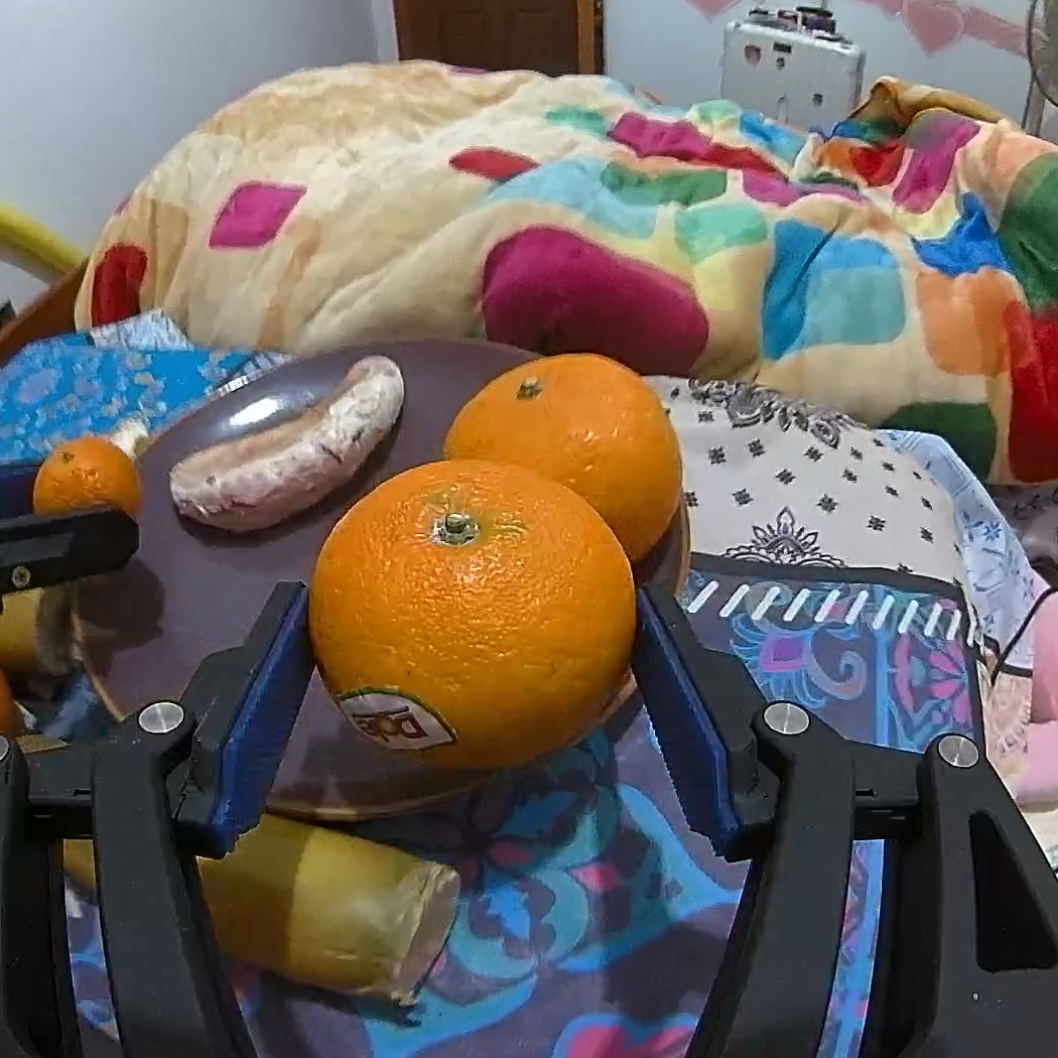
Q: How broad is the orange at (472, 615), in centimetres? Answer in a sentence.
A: From the image, the width of the orange at (472, 615) is estimated at 5.6 centimeters.
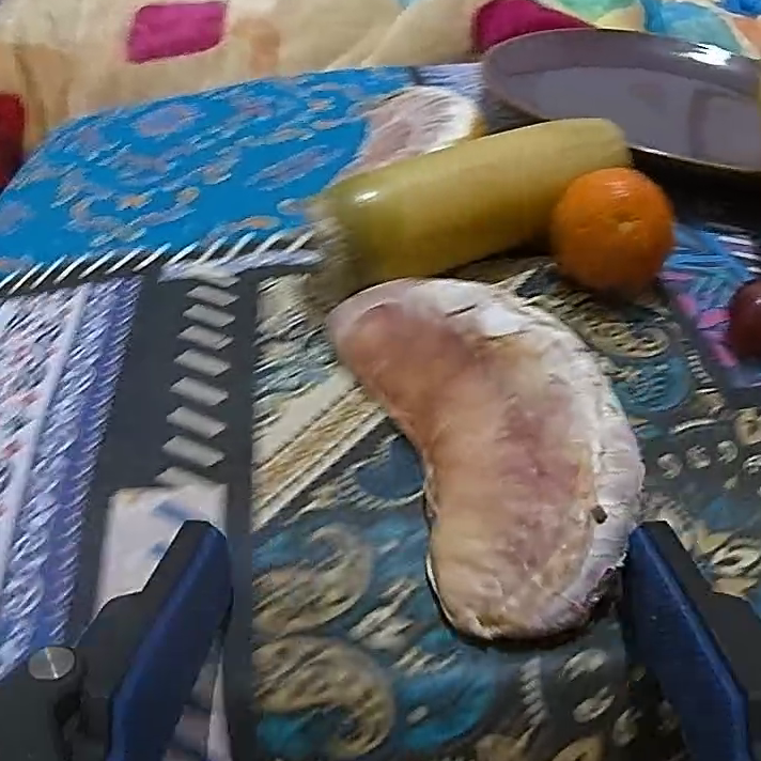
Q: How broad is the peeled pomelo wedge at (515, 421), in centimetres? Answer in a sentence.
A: From the image, the width of the peeled pomelo wedge at (515, 421) is estimated at 4.2 centimeters.
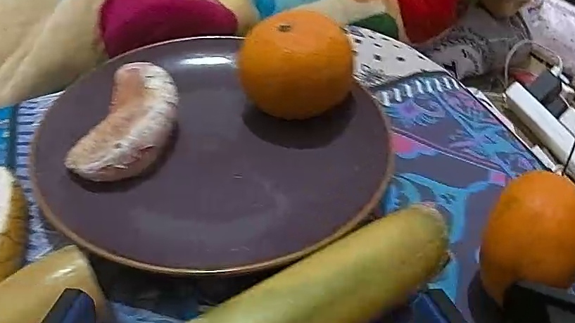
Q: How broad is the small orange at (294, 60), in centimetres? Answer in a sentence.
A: From the image, the width of the small orange at (294, 60) is estimated at 6.3 centimeters.
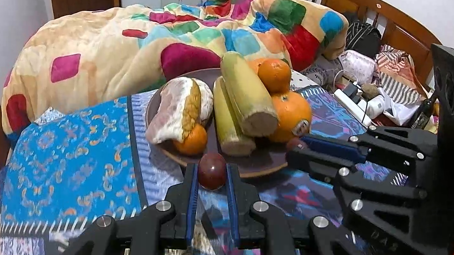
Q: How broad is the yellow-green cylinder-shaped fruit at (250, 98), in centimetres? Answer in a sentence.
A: From the image, the width of the yellow-green cylinder-shaped fruit at (250, 98) is estimated at 3.4 centimeters.
